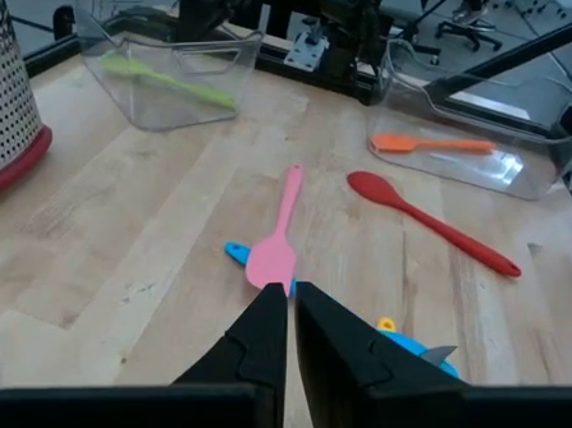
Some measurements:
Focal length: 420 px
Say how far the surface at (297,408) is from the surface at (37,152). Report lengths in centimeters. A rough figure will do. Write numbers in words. thirty-two centimetres
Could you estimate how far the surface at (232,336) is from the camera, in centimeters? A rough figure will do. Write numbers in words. seven centimetres
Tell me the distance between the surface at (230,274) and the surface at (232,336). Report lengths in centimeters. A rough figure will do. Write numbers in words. twenty-seven centimetres
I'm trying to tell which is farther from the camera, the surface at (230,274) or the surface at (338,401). the surface at (230,274)
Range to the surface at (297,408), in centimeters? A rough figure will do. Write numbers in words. twenty-seven centimetres
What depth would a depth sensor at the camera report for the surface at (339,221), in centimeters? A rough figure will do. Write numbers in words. forty-three centimetres
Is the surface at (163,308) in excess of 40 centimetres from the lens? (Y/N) N
